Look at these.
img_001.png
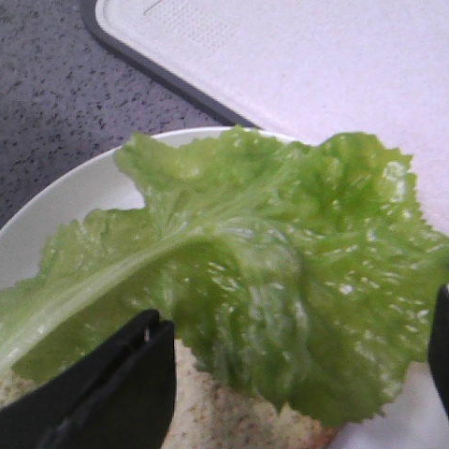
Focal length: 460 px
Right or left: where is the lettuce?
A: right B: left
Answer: A
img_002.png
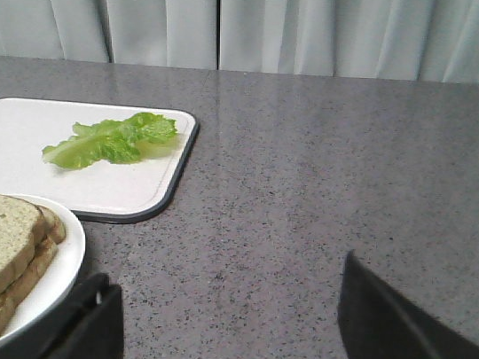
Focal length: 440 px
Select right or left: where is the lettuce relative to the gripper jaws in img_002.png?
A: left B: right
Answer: A
